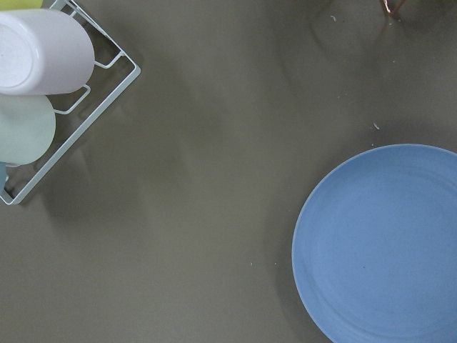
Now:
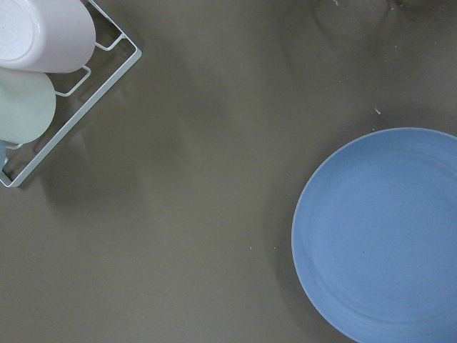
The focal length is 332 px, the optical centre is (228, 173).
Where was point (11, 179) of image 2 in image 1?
[12, 197]
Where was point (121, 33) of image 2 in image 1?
[120, 50]
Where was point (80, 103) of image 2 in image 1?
[80, 120]
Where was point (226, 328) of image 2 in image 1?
out of view
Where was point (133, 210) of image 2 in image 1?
[134, 226]
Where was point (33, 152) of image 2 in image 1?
[34, 169]
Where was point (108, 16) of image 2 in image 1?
[106, 33]
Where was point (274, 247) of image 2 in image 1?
[275, 263]
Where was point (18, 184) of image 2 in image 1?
[19, 201]
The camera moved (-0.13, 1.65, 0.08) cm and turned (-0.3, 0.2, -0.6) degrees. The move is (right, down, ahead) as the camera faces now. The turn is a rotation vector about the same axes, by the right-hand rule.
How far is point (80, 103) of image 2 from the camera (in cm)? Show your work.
In image 1: (80, 120)
Lens distortion: small
Without the rotation = (80, 120) rotated by (0.3, -0.2, 0.6) degrees = (79, 117)
Parallax in y = 117 - 103 = 14 px
Pixels from centre = 117 - 173 = -56 px
Depth = (focal length * move down - pixels from centre * move ahead) / parallax = (332 * 1.65 - (-56) * 0.08) / 14 = (547.8 - (-4.48)) / 14 = 552.28 / 14 = 39.4 cm
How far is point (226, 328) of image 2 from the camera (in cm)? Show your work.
In image 1: out of view, so can't triangulate
Estimated depth ≈ 37.5 cm
